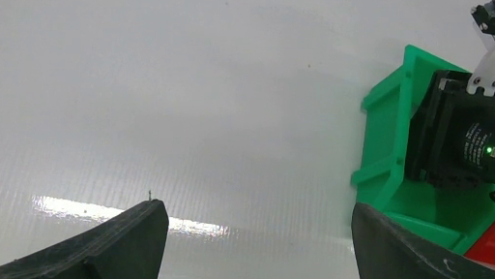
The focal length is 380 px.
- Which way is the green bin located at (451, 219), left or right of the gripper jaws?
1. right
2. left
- 1
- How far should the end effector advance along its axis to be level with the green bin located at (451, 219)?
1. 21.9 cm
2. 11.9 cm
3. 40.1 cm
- 2
